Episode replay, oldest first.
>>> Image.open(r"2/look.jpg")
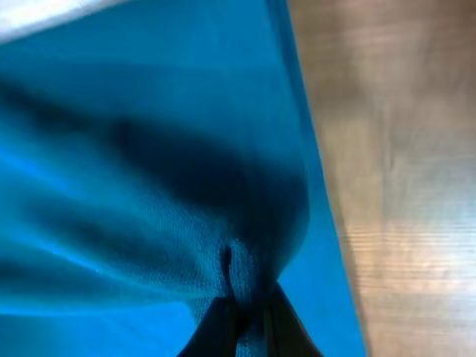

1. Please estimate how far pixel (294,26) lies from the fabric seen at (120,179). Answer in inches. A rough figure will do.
4
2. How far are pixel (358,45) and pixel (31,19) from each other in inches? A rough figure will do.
6
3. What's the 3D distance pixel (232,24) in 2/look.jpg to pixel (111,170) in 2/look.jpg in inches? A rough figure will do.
4
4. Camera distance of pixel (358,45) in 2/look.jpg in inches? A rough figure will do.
5
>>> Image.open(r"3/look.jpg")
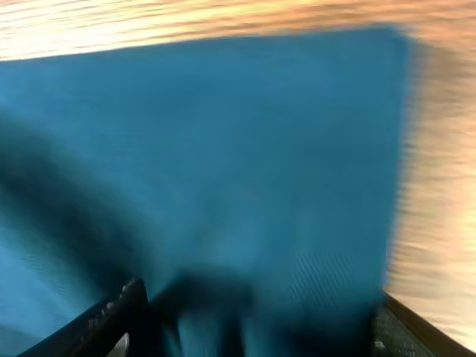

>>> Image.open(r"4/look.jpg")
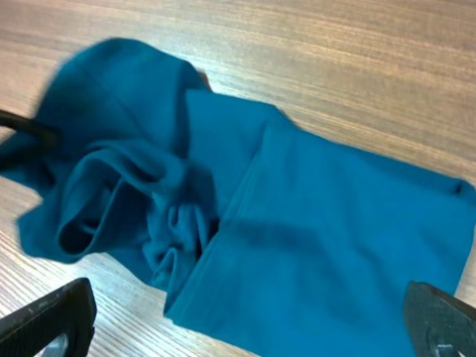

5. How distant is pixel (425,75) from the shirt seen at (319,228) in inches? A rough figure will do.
7
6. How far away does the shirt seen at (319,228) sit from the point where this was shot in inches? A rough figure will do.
11
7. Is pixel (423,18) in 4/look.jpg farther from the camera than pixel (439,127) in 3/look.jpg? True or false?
true
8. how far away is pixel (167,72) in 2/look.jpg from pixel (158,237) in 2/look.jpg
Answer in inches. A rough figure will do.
4
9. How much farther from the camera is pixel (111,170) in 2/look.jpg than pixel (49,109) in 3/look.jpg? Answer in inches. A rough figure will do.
2
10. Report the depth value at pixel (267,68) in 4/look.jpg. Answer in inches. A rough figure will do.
13
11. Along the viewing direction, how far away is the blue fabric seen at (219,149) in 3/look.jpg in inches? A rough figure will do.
4
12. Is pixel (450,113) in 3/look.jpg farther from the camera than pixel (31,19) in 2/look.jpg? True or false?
false
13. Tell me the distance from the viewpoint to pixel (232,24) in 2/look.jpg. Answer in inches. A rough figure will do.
5
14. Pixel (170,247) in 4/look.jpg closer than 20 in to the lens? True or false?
true
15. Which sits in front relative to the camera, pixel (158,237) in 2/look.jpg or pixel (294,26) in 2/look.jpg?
pixel (294,26) in 2/look.jpg
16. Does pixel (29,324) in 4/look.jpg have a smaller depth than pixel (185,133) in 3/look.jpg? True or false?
true
